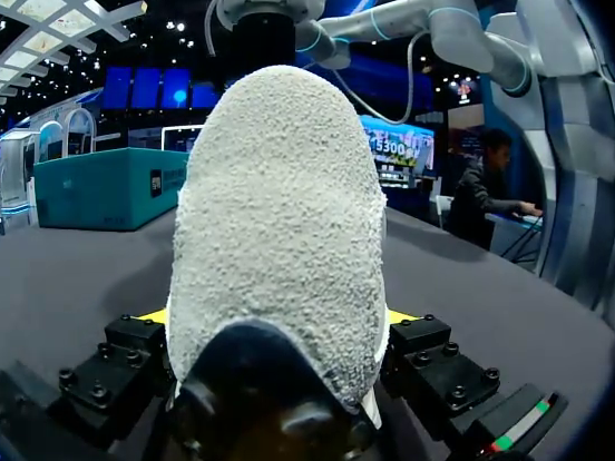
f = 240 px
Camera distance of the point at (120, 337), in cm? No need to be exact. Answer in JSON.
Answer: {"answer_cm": 6}
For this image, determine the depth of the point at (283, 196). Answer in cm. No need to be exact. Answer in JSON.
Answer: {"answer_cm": 6}
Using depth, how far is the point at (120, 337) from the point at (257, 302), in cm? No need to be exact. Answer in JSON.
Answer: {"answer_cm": 6}
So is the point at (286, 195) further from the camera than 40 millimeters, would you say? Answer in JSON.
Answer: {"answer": true}
